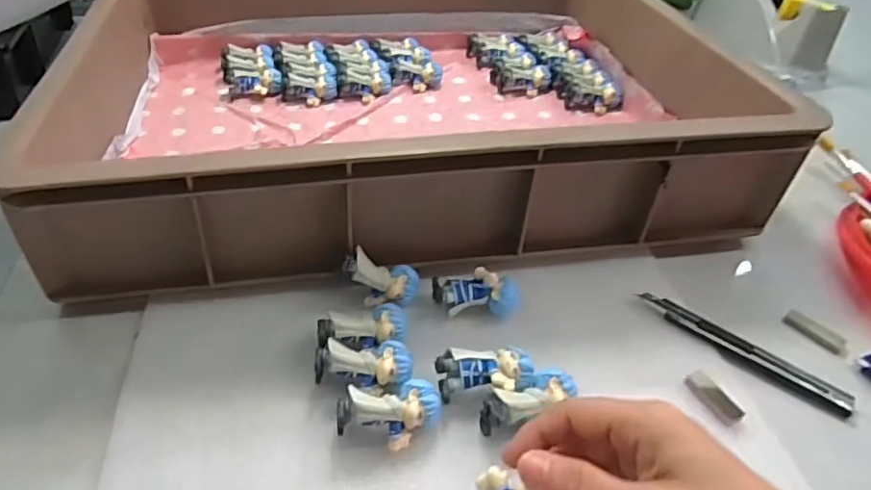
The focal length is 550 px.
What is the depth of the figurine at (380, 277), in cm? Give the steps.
Edge pixels: (343, 264), (416, 294)
Physical size across the view ≈ 5.8 cm
Size in the image = √((416 - 343)² + (294 - 264)²) = 79 px
Distance = focal length × physical size / size in the image = 550 × 5.8 / 79 = 40.4 cm
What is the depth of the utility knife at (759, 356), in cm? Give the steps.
Edge pixels: (642, 293), (854, 410)
Physical size across the view ≈ 16.9 cm
Size in the image = √((854 - 642)² + (410 - 293)²) = 242 px
Distance = focal length × physical size / size in the image = 550 × 16.9 / 242 = 38.4 cm
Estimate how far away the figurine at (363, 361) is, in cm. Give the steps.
Edge pixels: (314, 361), (412, 365)
Physical size across the view ≈ 6.4 cm
Size in the image = √((412 - 314)² + (365 - 361)²) = 98 px
Distance = focal length × physical size / size in the image = 550 × 6.4 / 98 = 35.9 cm
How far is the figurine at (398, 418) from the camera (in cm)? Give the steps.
Edge pixels: (335, 417), (441, 409)
Physical size across the view ≈ 6.4 cm
Size in the image = √((441 - 335)² + (417 - 409)²) = 106 px
Distance = focal length × physical size / size in the image = 550 × 6.4 / 106 = 33.2 cm
